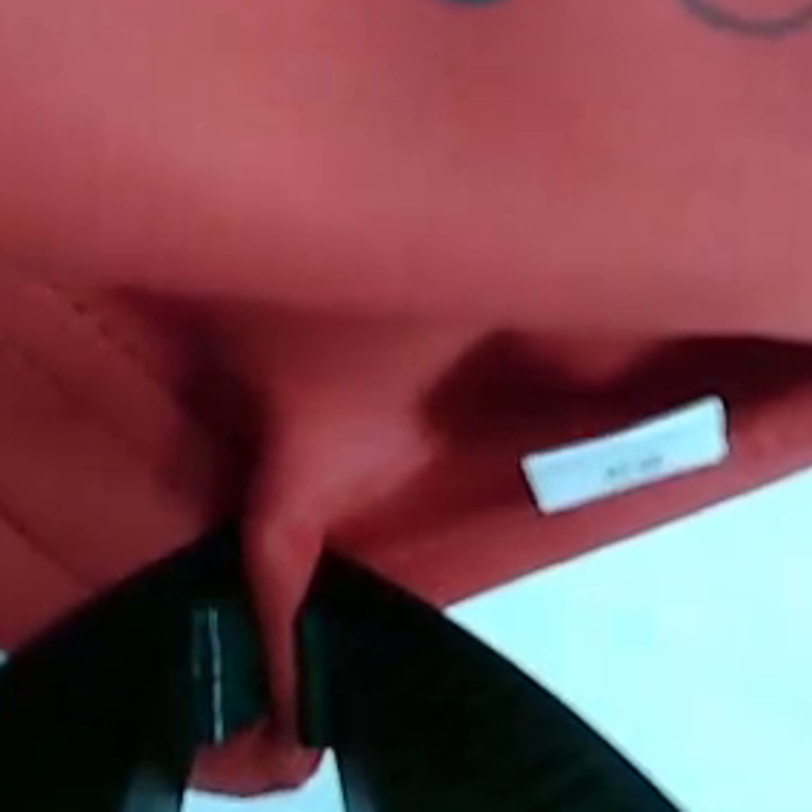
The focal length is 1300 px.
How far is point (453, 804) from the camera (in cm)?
9.0
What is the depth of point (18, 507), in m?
0.119
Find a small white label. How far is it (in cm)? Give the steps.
Location: (621, 458)
Opposite edges: (529, 491), (725, 426)
Size in pixels = sqrt((725 - 529)**2 + (491 - 426)**2) = 206 px
Physical size ~ 1.9 cm
Distance = focal length * physical size / size in pixels = 1300 * 1.9 / 206 = 12.0 cm
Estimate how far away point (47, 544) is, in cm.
12.0
